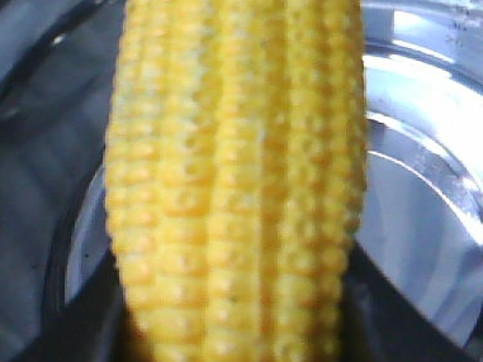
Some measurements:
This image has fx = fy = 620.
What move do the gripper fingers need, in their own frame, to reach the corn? 0.1 inches right, 1.5 inches up, 0.8 inches back
